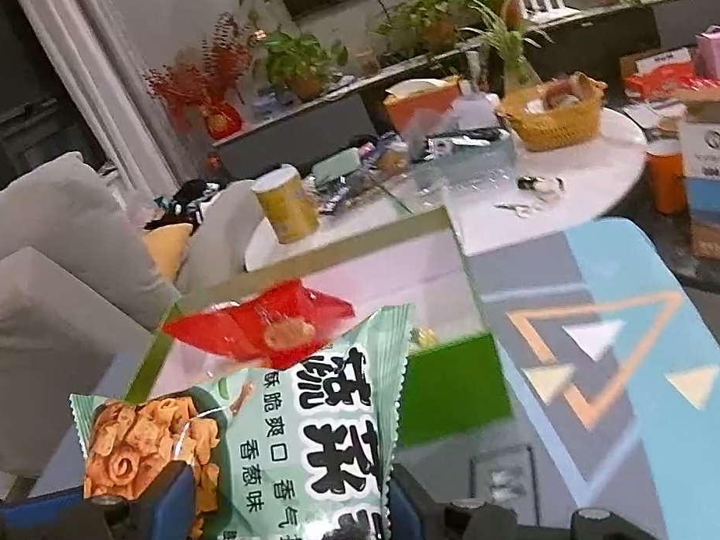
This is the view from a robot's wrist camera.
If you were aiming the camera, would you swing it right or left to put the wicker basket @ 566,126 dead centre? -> right
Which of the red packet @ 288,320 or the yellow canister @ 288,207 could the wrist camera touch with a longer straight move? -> the yellow canister
